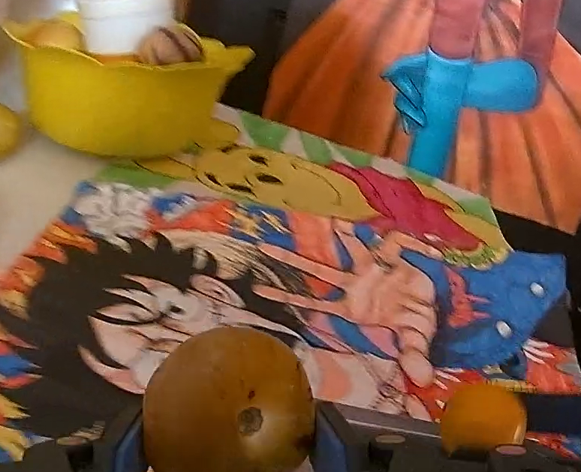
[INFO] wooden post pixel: not found
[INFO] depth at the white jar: 15 in
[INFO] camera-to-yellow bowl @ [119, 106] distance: 16 in
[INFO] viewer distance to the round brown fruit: 5 in
